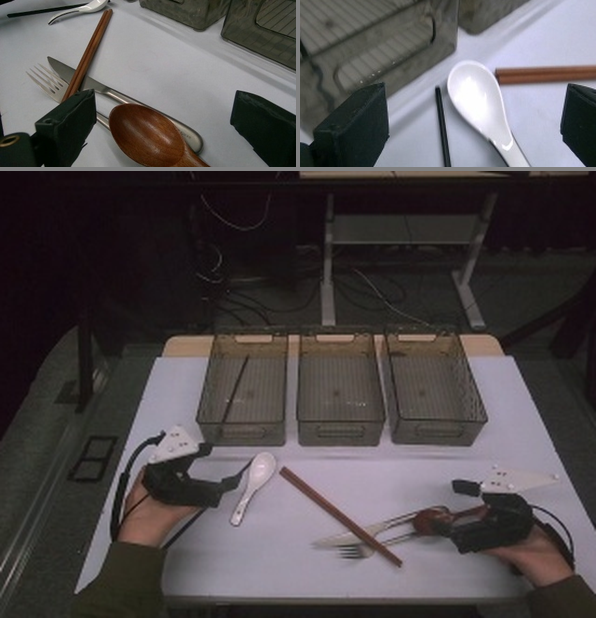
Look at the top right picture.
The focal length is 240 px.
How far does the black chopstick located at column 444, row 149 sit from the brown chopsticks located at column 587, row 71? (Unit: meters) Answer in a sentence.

The Euclidean distance from the brown chopsticks located at column 587, row 71 to the black chopstick located at column 444, row 149 measures 0.150 metres.

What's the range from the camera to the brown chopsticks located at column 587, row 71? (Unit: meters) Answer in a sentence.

The camera sees the brown chopsticks located at column 587, row 71 at a depth of 0.213 metres.

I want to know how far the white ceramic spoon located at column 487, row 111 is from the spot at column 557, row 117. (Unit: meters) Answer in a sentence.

As the crow flies, the white ceramic spoon located at column 487, row 111 to the spot at column 557, row 117 is 0.062 metres.

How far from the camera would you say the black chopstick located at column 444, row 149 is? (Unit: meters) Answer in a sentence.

The black chopstick located at column 444, row 149 lies at roughly 0.175 metres from the camera.

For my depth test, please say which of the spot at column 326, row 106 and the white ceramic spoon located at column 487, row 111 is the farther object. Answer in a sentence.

Between the white ceramic spoon located at column 487, row 111 and the spot at column 326, row 106, the one that lies farther from the camera is the white ceramic spoon located at column 487, row 111.

